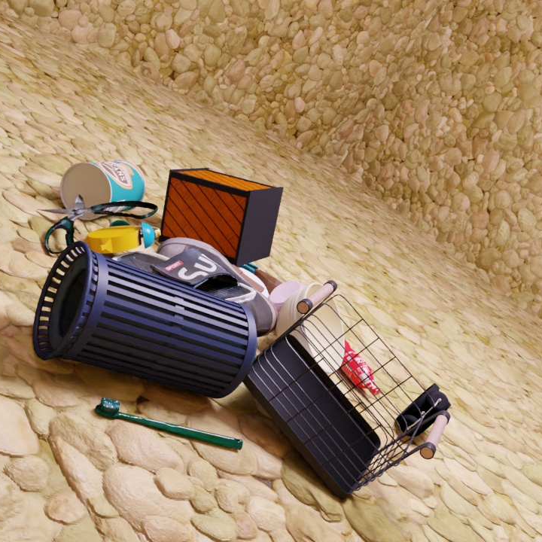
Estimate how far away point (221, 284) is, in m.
1.057
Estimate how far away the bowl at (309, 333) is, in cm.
115.1
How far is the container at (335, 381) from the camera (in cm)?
90.3
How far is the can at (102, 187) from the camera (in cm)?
126.0
